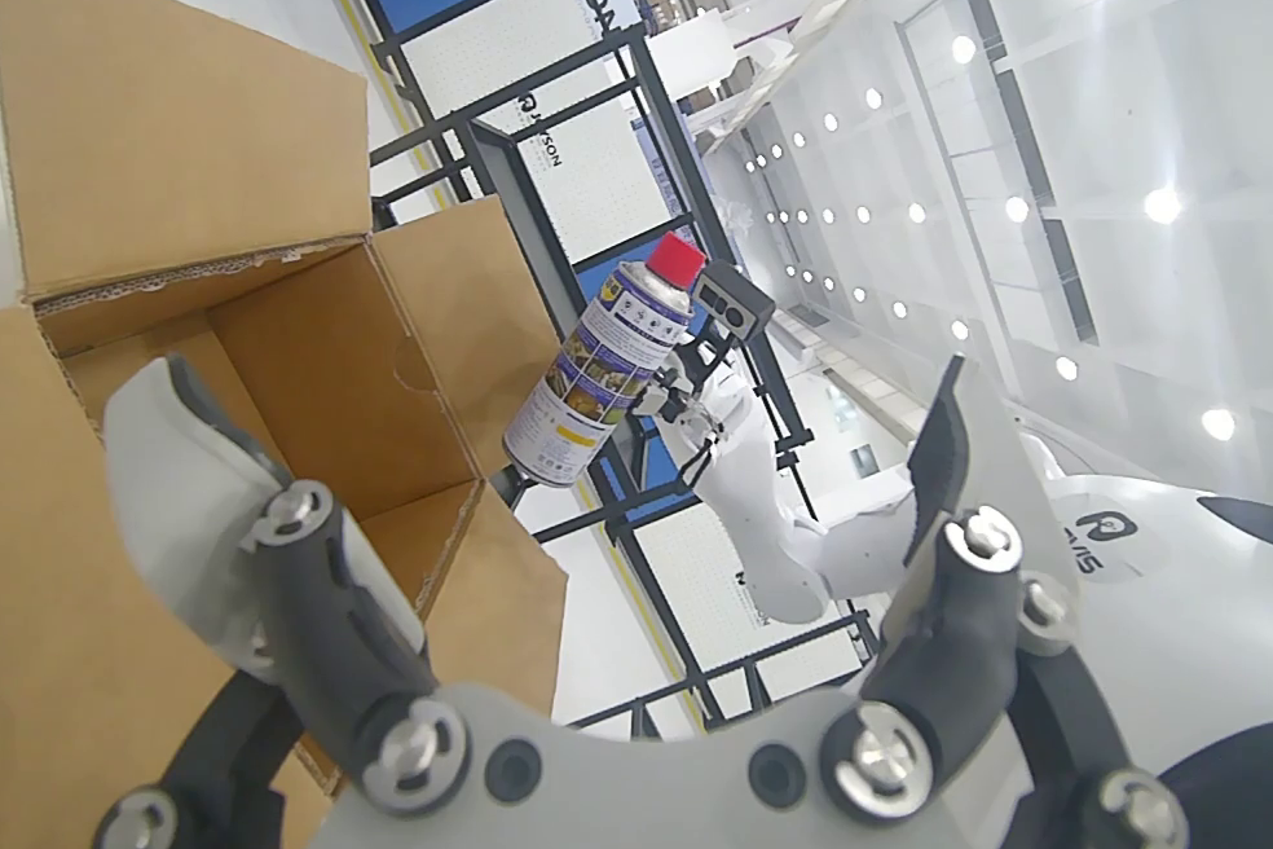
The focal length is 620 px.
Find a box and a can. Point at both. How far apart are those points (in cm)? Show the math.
Box: at (185, 166), depth ≈ 28.3 cm
Can: at (639, 312), depth ≈ 40.3 cm
Difference across the image ≈ 22.2 cm
Depth difference = 40.3 − 28.3 = 12.0 cm
Total distance = √(difference across the image² + depth difference²) = √(22.2² + 12.0²) = 25.2 cm
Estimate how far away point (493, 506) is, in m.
0.525
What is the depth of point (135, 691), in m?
0.181
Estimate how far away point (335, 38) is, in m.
2.645
